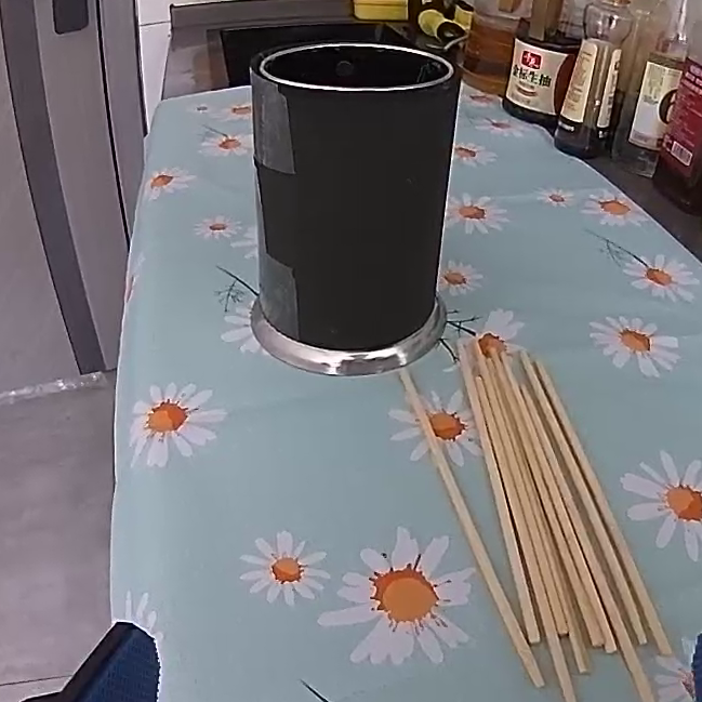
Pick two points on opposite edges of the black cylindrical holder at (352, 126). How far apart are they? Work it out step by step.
Physical span: about 9.8 cm
Edge pixels: (257, 208), (445, 208)
Apparent span = 445 - 257 = 188 px
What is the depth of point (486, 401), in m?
0.364
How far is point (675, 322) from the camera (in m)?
0.444
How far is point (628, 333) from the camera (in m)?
0.429
